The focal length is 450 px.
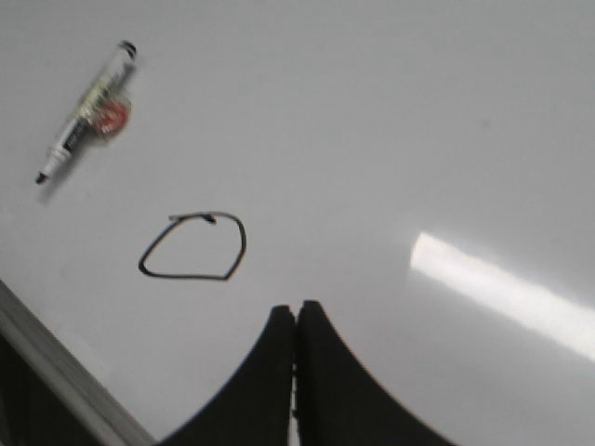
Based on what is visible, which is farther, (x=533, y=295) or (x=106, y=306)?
(x=106, y=306)

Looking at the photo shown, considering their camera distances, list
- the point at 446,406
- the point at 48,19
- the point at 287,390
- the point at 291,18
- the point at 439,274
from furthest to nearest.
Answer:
the point at 48,19 → the point at 291,18 → the point at 439,274 → the point at 446,406 → the point at 287,390

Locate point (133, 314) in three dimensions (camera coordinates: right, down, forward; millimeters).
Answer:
(-106, 64, 290)

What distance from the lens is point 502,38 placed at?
333mm

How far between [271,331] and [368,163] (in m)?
0.228

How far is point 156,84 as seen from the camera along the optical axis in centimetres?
37.5

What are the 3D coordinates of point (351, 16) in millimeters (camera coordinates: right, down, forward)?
(41, -160, 372)

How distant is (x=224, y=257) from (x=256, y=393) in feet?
0.745

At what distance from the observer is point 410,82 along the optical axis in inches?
13.09

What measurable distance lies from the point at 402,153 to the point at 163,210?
0.559 ft

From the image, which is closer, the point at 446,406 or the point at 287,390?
the point at 287,390

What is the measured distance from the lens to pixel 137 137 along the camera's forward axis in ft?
1.159

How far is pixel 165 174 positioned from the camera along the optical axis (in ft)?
1.096

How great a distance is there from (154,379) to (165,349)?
0.017m

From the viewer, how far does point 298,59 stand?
0.361m

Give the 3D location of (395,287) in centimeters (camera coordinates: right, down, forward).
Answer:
(5.6, 4.5, 27.3)

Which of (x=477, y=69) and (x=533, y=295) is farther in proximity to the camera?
(x=477, y=69)

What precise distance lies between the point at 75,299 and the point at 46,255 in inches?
1.72

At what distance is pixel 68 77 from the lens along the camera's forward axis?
0.394 m

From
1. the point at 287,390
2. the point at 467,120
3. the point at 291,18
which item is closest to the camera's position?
the point at 287,390

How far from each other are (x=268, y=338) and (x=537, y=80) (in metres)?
0.298

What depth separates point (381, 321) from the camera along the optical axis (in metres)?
0.265

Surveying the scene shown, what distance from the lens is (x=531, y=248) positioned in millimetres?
268
